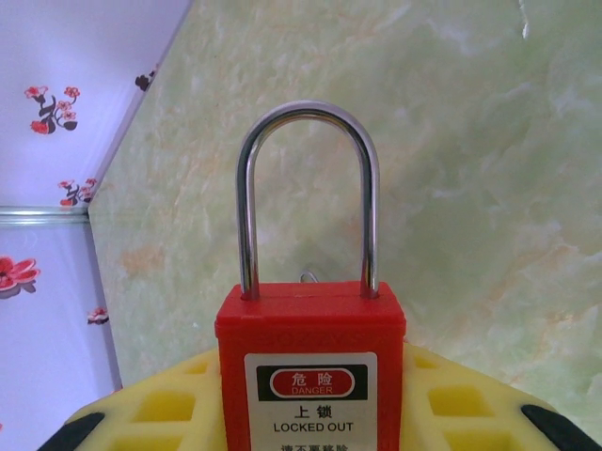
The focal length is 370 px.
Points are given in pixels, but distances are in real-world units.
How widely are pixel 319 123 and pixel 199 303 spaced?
0.880 feet

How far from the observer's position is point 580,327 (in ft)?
0.610

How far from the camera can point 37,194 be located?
725 mm

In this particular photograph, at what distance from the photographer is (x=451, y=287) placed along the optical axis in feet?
0.761

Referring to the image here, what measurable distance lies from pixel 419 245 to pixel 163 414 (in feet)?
0.674

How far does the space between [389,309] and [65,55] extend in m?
0.587

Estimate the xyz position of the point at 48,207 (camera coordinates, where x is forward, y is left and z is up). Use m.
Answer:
(0.767, 0.540, 0.040)

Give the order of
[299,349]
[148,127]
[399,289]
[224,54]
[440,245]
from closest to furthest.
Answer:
1. [299,349]
2. [440,245]
3. [399,289]
4. [224,54]
5. [148,127]

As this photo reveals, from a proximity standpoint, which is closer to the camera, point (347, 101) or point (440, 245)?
point (440, 245)

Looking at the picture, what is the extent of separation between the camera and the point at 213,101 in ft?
1.364

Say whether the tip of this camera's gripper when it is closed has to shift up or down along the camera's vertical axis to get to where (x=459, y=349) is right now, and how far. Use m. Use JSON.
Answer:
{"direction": "down", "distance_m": 0.042}

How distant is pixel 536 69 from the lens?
0.643 ft

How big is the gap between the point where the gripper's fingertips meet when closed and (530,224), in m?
0.168

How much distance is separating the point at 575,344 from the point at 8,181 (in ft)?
2.762

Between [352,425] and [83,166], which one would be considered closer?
[352,425]

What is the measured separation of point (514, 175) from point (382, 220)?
0.091 meters

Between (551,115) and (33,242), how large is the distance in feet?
2.911

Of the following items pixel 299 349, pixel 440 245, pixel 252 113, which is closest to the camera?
pixel 299 349

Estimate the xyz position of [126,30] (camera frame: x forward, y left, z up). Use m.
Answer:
(0.485, 0.237, 0.262)

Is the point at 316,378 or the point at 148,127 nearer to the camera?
the point at 316,378

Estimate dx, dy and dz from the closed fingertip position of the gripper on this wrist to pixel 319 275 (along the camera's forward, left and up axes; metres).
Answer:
(0.217, -0.012, -0.005)

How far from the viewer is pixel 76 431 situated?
59 mm

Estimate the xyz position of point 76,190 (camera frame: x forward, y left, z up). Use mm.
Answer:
(750, 469, 74)

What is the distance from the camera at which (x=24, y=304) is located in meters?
0.690

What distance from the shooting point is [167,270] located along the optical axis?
1.661ft

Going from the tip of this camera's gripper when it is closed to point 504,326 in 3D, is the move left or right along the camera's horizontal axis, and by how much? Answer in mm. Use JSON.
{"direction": "right", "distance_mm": 115}

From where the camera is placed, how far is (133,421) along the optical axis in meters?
0.063
